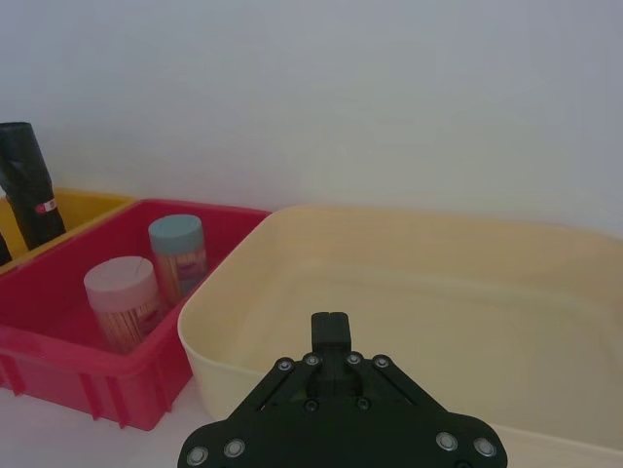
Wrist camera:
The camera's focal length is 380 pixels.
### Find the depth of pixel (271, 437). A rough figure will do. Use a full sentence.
The distance from the camera to pixel (271, 437) is 0.10 meters.

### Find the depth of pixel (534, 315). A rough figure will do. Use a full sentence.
The distance from the camera to pixel (534, 315) is 0.36 meters.

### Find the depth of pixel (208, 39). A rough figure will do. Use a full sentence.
The distance from the camera to pixel (208, 39) is 0.38 meters.

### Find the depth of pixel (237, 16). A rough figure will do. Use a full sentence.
The distance from the camera to pixel (237, 16) is 0.37 meters.

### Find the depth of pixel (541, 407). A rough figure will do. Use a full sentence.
The distance from the camera to pixel (541, 407) is 0.28 meters.

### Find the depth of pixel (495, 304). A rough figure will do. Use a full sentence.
The distance from the camera to pixel (495, 304) is 0.38 meters.

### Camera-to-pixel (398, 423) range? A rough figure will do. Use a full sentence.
Seen from the camera, pixel (398, 423) lies at a depth of 0.10 meters.

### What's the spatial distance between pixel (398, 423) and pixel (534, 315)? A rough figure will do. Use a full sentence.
The actual distance between pixel (398, 423) and pixel (534, 315) is close to 0.32 meters.

